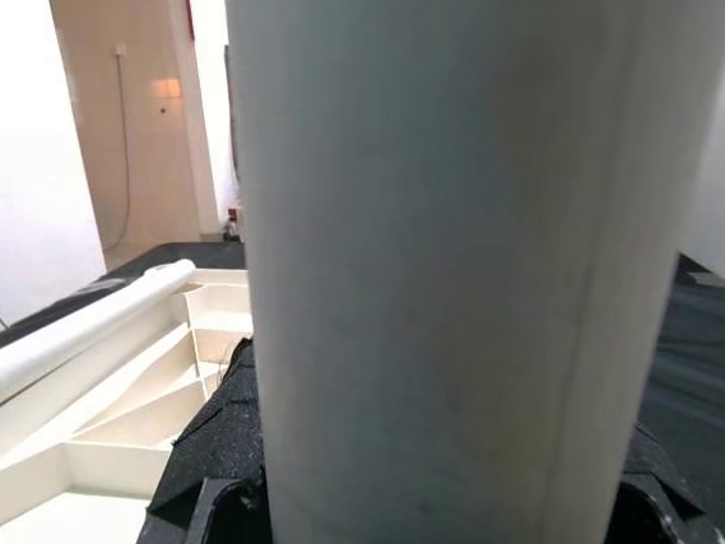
Checking point (585, 77) against point (179, 443), the farther from the camera turns out to be point (179, 443).
